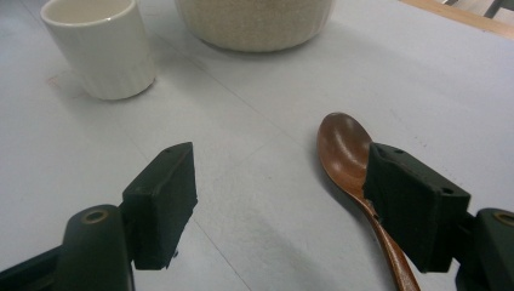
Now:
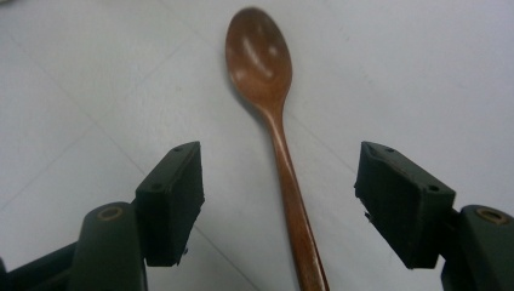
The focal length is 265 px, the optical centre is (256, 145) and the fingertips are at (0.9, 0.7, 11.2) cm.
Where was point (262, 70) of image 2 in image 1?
[357, 164]
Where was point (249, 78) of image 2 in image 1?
[344, 170]
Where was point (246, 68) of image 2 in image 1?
[341, 161]
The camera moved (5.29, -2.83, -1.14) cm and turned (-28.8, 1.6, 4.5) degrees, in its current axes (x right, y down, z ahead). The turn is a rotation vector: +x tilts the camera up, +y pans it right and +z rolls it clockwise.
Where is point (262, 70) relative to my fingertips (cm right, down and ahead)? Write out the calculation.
In image 1: (357, 164)
Lens distortion: small
With the camera's turn undone = (357, 164) rotated by (28.8, -1.6, -4.5) degrees = (354, 15)
Disparity in x = 354 - 262 = 92 px
Pixels from centre = 354 - 256 = 98 px
Depth = (focal length × move right - pixels from centre × move ahead) / disparity = (265 × 5.29 - 98 × (-1.14)) / 92 = (1401.85 - (-111.72)) / 92 = 1513.57 / 92 = 16.5 cm
Right of the camera = (x - centre x) × depth / focal length = (262 - 256) × 16.5 / 265 = 0.4 cm
Down from the camera = (y - centre y) × depth / focal length = (70 - 145) × 16.5 / 265 = -4.7 cm
From the fingertips = (right, down, depth) - fingertips = (0.4, -4.7, 16.5) - (0.9, 0.7, 11.2) = (-0.5, -5.4, 5.3) cm
Between the fingers? no
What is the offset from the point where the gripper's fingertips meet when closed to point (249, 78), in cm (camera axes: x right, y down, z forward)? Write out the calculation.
In image 1: (344, 170)
Lens distortion: small
With the camera's turn undone = (344, 170) rotated by (28.8, -1.6, -4.5) degrees = (340, 23)
Disparity in x = 340 - 249 = 91 px
Pixels from centre = 340 - 256 = 84 px
Depth = (focal length × move right - pixels from centre × move ahead) / disparity = (265 × 5.29 - 84 × (-1.14)) / 91 = (1401.85 - (-95.76)) / 91 = 1497.61 / 91 = 16.5 cm
Right of the camera = (x - centre x) × depth / focal length = (249 - 256) × 16.5 / 265 = -0.4 cm
Down from the camera = (y - centre y) × depth / focal length = (78 - 145) × 16.5 / 265 = -4.2 cm
From the fingertips = (right, down, depth) - fingertips = (-0.4, -4.2, 16.5) - (0.9, 0.7, 11.2) = (-1.3, -4.9, 5.3) cm
Between the fingers? no
